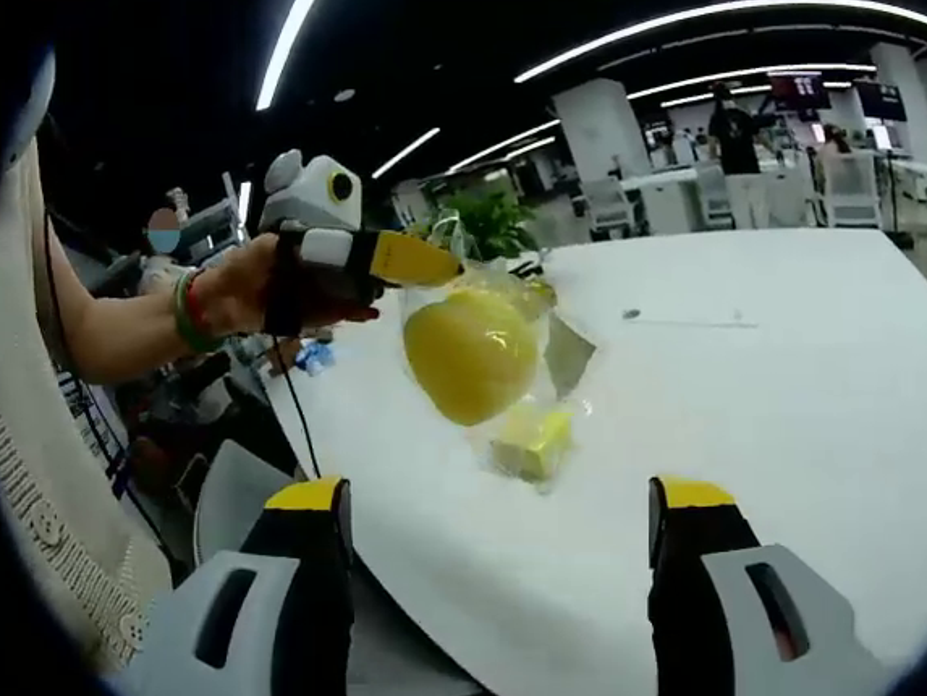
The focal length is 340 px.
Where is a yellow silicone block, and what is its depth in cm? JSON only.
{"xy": [534, 439], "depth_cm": 36.5}
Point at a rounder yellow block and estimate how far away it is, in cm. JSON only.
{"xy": [469, 345], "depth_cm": 17.0}
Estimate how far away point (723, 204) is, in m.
2.361
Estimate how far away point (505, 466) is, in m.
0.394
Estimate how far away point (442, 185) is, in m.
5.176
